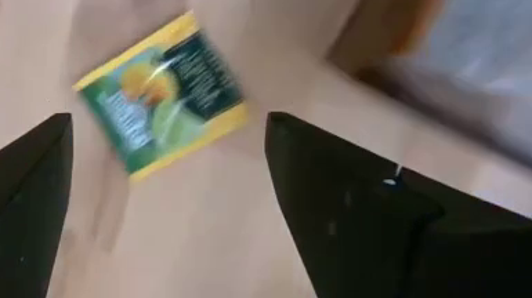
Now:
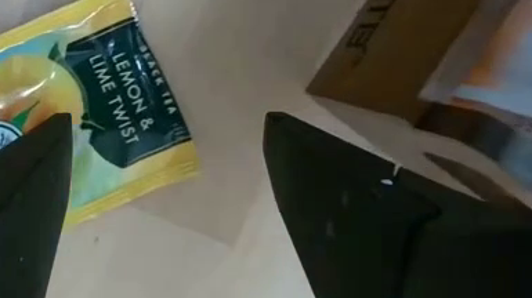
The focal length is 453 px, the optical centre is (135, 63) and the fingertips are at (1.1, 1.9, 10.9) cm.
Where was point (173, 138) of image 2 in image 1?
[233, 102]
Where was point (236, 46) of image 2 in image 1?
[270, 36]
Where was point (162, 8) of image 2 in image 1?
[217, 21]
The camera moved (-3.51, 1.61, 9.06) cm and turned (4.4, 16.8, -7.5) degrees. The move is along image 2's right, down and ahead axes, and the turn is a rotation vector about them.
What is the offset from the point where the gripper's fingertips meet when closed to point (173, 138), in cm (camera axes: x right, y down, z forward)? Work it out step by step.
Match in image 1: (233, 102)
Lens distortion: small
Without the rotation = (233, 102) rotated by (-4.4, -16.8, 7.5) degrees = (91, 140)
Disparity in x = 91 - 173 = -82 px
Pixels from centre = 91 - 135 = -44 px
Depth = (focal length · move right - pixels from centre · move ahead) / disparity = (453 · (-3.51) - (-44) · 9.06) / (-82) = (-1590.03 - (-398.64)) / (-82) = -1191.39 / (-82) = 14.5 cm
Right of the camera = (x - centre x) · depth / focal length = (173 - 135) · 14.5 / 453 = 1.2 cm
Down from the camera = (y - centre y) · depth / focal length = (138 - 63) · 14.5 / 453 = 2.4 cm
From the fingertips = (right, down, depth) - fingertips = (1.2, 2.4, 14.5) - (1.1, 1.9, 10.9) = (0.1, 0.5, 3.6) cm
Between the fingers? no
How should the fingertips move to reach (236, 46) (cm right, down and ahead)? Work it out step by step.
Match in image 1: (270, 36)
Lens distortion: small
Without the rotation = (270, 36) rotated by (-4.4, -16.8, 7.5) degrees = (134, 80)
Disparity in x = 134 - 236 = -102 px
Pixels from centre = 134 - 135 = -1 px
Depth = (focal length · move right - pixels from centre · move ahead) / disparity = (453 · (-3.51) - (-1) · 9.06) / (-102) = (-1590.03 - (-9.06)) / (-102) = -1580.97 / (-102) = 15.5 cm
Right of the camera = (x - centre x) · depth / focal length = (236 - 135) · 15.5 / 453 = 3.5 cm
Down from the camera = (y - centre y) · depth / focal length = (46 - 63) · 15.5 / 453 = -0.6 cm
From the fingertips = (right, down, depth) - fingertips = (3.5, -0.6, 15.5) - (1.1, 1.9, 10.9) = (2.4, -2.5, 4.6) cm
Between the fingers? no
